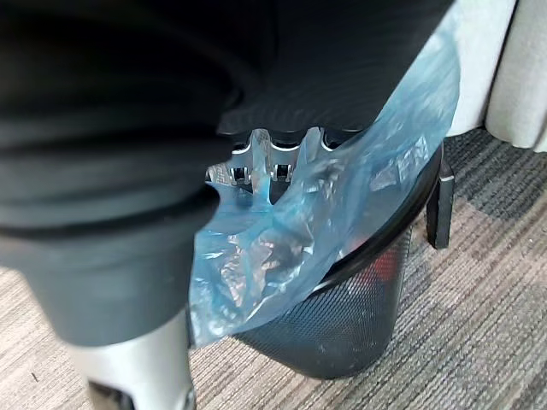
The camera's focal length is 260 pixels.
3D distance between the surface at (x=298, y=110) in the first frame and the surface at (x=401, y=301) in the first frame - 320 millimeters
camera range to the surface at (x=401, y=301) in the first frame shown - 317 millimeters
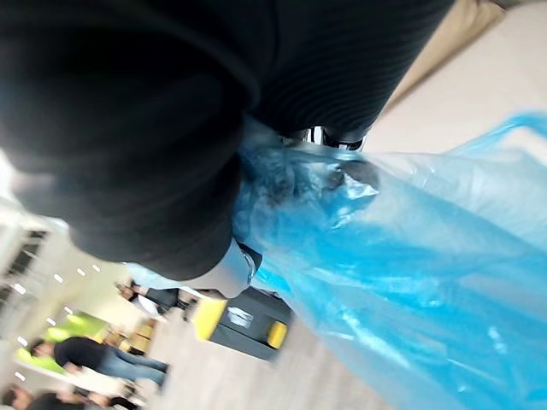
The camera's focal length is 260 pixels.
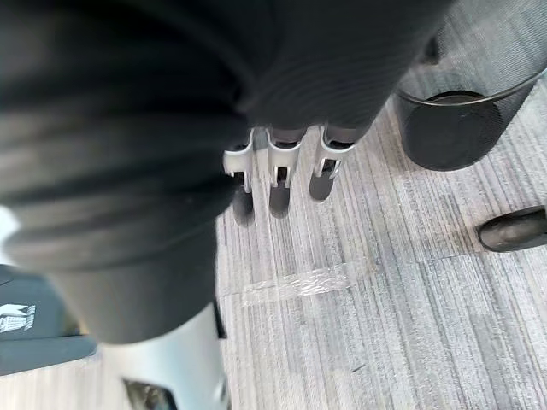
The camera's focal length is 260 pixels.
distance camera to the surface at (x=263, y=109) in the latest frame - 68 millimeters
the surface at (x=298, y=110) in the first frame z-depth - 74 millimeters
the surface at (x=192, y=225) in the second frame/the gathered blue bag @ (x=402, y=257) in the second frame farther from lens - the gathered blue bag @ (x=402, y=257) in the second frame
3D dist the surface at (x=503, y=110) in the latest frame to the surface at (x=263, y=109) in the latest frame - 601 millimeters
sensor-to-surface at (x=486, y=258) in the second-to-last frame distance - 123 millimeters
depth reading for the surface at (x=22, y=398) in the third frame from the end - 453 millimeters
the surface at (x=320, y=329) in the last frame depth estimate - 606 millimeters
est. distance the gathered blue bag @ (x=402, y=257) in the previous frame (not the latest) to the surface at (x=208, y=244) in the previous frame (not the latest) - 79 millimeters
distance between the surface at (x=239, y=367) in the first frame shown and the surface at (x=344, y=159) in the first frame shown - 312 millimeters
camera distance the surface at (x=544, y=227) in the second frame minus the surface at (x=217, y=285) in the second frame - 61 millimeters
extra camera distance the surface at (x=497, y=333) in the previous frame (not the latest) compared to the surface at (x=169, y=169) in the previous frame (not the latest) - 62 millimeters
